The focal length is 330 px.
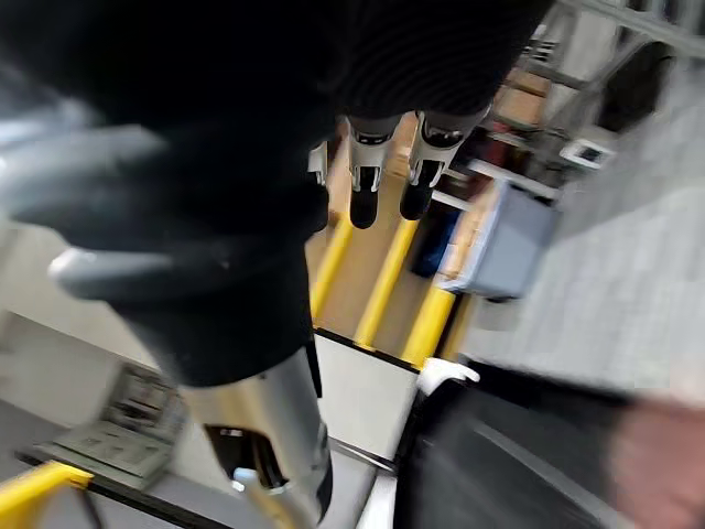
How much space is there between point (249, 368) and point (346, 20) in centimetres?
6.6

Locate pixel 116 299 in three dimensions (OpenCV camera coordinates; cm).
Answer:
(-3.9, 0.4, 5.7)

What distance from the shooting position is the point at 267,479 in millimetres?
89

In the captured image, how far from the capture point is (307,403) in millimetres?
86

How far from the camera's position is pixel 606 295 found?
3.363 ft

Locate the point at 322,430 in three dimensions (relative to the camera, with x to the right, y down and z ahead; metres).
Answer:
(-0.006, 0.045, 0.096)

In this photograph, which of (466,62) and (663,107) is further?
(663,107)

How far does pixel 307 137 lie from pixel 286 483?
0.089 metres

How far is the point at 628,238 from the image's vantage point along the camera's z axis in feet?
3.376

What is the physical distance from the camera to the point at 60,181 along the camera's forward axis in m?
0.047

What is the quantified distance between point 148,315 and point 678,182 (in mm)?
1341

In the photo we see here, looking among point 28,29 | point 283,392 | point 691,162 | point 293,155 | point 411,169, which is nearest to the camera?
point 28,29

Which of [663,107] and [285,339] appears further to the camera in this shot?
[663,107]

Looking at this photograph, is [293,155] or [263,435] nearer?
[293,155]

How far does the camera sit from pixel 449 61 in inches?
2.55

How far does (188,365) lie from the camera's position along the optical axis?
0.222 ft

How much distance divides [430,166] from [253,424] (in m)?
0.120

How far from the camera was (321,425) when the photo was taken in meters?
0.095

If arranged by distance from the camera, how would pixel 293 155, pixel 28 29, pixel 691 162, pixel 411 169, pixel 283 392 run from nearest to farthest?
pixel 28 29
pixel 293 155
pixel 283 392
pixel 411 169
pixel 691 162

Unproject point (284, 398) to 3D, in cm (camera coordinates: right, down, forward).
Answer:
(-1.4, 2.9, 7.9)

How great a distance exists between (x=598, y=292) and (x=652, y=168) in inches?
16.86

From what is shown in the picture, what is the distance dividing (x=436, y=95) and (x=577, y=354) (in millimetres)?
1252

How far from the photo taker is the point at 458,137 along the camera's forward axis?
0.122 m
